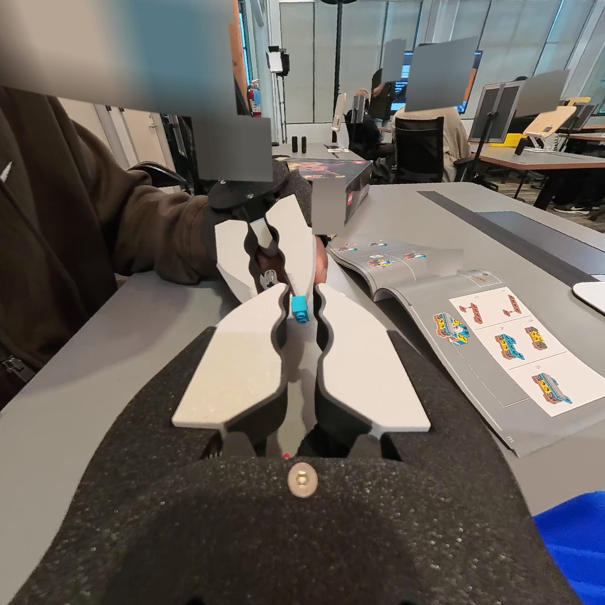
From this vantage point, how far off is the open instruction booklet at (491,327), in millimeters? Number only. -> 233
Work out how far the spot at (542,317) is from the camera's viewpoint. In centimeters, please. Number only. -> 26.8
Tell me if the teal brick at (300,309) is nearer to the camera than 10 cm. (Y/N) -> N
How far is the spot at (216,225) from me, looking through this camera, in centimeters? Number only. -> 20.0
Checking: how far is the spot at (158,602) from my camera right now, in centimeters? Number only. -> 3.6
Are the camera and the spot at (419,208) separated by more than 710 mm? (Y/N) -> N
